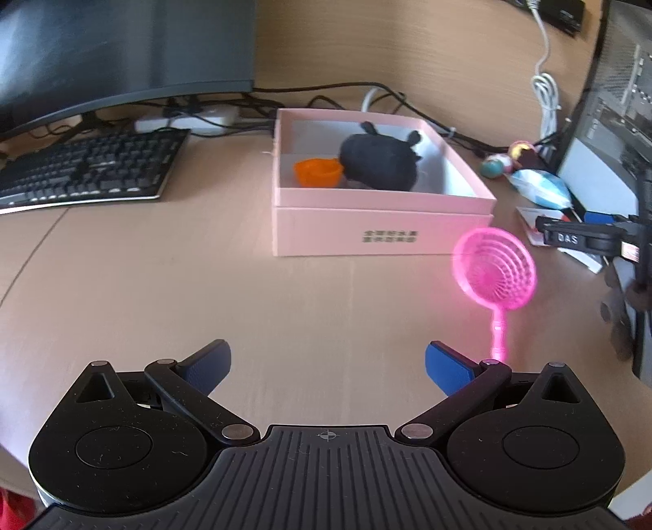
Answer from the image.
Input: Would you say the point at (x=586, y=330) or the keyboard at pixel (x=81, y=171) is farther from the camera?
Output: The keyboard at pixel (x=81, y=171)
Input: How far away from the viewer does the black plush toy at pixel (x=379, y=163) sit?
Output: Approximately 294mm
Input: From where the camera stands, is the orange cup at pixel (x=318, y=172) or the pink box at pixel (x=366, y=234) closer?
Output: The pink box
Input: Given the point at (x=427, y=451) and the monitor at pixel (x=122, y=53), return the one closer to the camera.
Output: The point at (x=427, y=451)
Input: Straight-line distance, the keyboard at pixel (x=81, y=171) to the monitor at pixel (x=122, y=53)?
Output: Approximately 178mm
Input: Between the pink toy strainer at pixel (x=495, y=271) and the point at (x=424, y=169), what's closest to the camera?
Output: The pink toy strainer at pixel (x=495, y=271)
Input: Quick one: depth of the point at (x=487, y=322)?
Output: Approximately 237mm
